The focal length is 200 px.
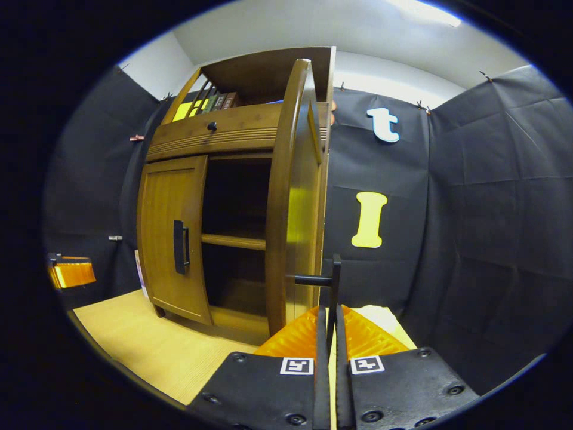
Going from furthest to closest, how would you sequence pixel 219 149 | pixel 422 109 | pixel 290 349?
pixel 422 109, pixel 219 149, pixel 290 349

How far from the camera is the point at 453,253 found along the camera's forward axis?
1.951 feet

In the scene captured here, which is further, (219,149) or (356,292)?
(356,292)

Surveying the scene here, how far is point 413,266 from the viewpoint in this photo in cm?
84.3

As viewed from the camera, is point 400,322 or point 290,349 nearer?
point 290,349

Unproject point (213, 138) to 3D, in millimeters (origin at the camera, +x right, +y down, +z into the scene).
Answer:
(-188, -209, 417)

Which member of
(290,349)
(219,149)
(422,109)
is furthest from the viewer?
(422,109)

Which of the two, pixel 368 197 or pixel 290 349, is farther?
pixel 368 197

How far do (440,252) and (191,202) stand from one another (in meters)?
1.019

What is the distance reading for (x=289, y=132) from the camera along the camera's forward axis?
6.45 inches

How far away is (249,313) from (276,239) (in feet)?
1.601

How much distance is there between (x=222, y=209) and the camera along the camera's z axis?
0.714m

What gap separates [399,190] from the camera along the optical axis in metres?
0.849

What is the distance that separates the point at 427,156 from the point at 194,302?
1.291m

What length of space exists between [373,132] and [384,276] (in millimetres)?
897

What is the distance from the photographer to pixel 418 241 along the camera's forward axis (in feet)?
2.740

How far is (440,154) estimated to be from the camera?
725 mm

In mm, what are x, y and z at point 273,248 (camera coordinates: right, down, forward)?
(-12, 33, 166)

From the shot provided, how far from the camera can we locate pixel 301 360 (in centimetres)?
6.1

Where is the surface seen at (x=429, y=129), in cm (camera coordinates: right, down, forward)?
(82.1, -61.0, 80.2)

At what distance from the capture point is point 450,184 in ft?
2.126

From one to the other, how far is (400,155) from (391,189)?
0.742ft

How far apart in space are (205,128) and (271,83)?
530 millimetres
